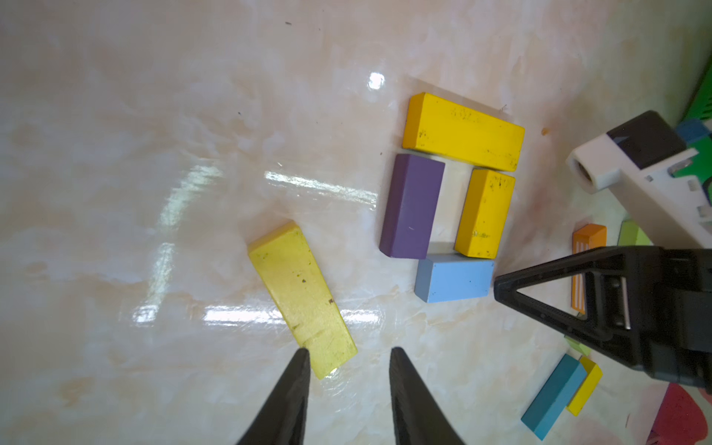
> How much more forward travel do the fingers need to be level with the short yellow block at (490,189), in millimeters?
Still 103 mm.
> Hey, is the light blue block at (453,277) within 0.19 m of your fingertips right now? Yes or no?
Yes
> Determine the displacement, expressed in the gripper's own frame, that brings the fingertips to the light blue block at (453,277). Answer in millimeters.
The TCP reaches the light blue block at (453,277) after a tool-frame translation of 72 mm to the right, 26 mm down and 77 mm forward.
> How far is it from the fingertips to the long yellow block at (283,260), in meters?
About 0.059 m.
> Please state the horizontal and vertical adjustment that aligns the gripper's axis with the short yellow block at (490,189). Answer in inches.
Go 3.8 in to the right and 1.0 in up.
